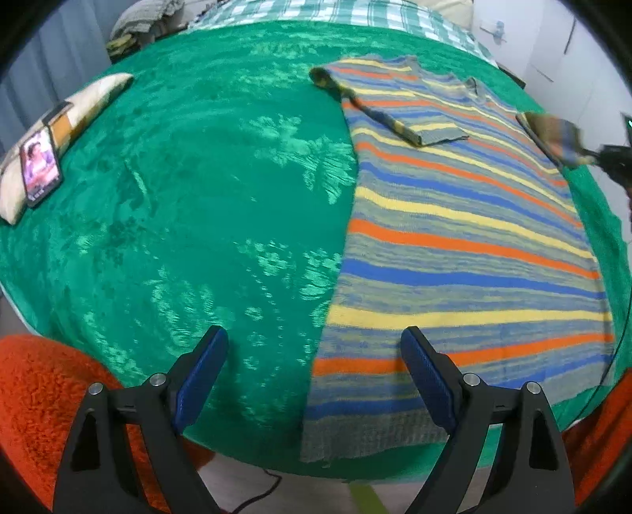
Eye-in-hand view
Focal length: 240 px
How far off is the spot at pixel x=277, y=335 from whoever took this picture?
A. 2.5 in
B. 4.9 in
C. 6.9 in
D. 3.5 in
Answer:
B
The spot at pixel x=150, y=297: more than 10 in from the lens or not?
A. No
B. Yes
Answer:
A
Compute the norm of the vector from the spot at pixel x=434, y=355 to the spot at pixel x=316, y=324.
A. 2.5 in
B. 4.1 in
Answer:
A
